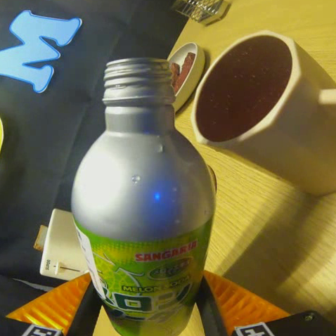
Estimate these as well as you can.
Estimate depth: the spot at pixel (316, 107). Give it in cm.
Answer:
Close to 9.6 cm.
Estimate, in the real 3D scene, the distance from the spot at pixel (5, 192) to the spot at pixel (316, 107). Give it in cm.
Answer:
Roughly 89.1 cm.
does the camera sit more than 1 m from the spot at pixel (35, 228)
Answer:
No
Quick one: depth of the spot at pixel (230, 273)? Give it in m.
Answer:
0.214 m, roughly.
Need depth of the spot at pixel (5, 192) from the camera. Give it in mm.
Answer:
Roughly 680 mm from the viewpoint.
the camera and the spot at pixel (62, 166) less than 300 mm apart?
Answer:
No
